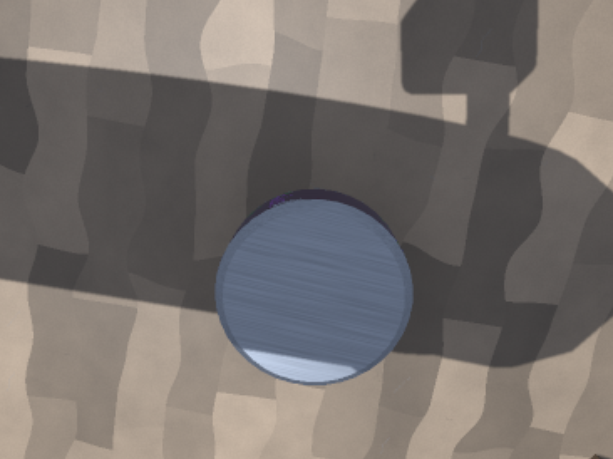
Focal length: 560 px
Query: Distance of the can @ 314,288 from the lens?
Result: It's roughly 0.233 m from the lens.
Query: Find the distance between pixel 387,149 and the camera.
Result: Looks like 0.254 m.
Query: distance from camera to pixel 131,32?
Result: Estimated at 0.244 m.
